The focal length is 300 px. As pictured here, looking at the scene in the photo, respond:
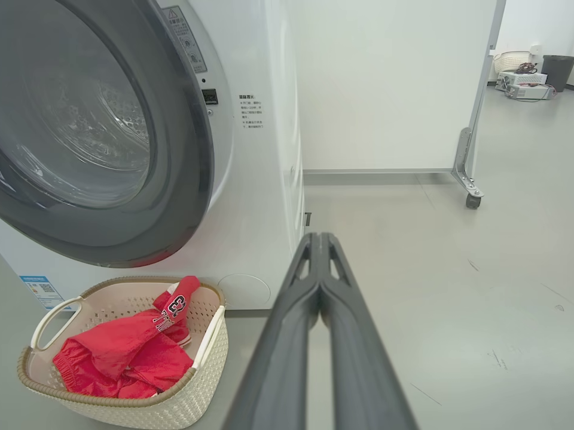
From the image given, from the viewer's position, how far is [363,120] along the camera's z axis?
96.9cm

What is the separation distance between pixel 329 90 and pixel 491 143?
101.3cm

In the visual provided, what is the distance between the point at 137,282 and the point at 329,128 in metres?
0.739

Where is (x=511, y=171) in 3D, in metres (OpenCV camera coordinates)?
(0.913, -0.176, 1.127)

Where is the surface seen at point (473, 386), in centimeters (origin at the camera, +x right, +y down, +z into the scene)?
(31.5, 29.2, 47.0)

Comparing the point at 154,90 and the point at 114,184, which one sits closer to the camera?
the point at 154,90

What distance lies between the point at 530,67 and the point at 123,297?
3404 millimetres

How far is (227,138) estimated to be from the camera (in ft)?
1.382

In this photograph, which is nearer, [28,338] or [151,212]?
[151,212]

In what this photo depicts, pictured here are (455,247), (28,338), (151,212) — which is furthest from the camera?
(455,247)

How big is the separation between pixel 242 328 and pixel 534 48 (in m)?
3.388

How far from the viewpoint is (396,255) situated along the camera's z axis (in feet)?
2.524

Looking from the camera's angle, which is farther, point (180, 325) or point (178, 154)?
point (180, 325)

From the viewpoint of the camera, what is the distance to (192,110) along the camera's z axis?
31.3cm

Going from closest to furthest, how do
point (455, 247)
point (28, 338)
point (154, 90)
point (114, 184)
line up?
point (154, 90), point (114, 184), point (28, 338), point (455, 247)

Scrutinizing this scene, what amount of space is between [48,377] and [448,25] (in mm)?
1167

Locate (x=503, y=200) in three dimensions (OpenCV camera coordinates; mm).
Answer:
(742, -48, 956)

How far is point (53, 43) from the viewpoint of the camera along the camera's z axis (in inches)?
15.81

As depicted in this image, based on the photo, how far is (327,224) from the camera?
3.008 feet

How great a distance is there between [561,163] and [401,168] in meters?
0.761

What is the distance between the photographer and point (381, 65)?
2.840 feet

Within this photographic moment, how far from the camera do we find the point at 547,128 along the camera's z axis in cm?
155.8

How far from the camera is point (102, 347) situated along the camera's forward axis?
45.5cm
